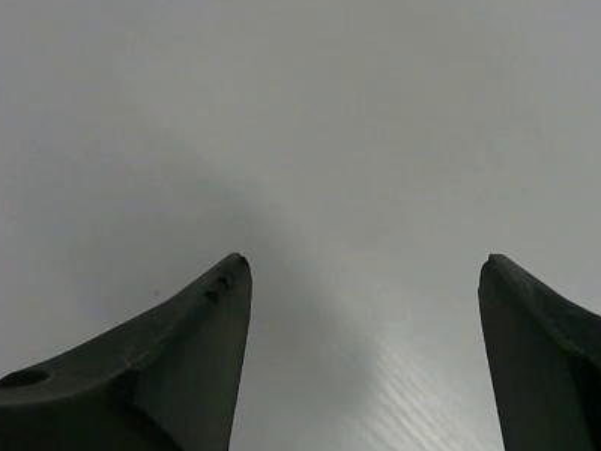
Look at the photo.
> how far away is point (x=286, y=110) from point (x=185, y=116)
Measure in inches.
2.4 inches
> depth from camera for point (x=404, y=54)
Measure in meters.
0.377 meters
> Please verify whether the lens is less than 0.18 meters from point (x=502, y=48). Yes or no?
no
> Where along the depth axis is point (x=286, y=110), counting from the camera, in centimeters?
37.0 centimeters
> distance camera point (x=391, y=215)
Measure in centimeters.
35.6 centimeters
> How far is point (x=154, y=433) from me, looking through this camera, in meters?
0.089 meters
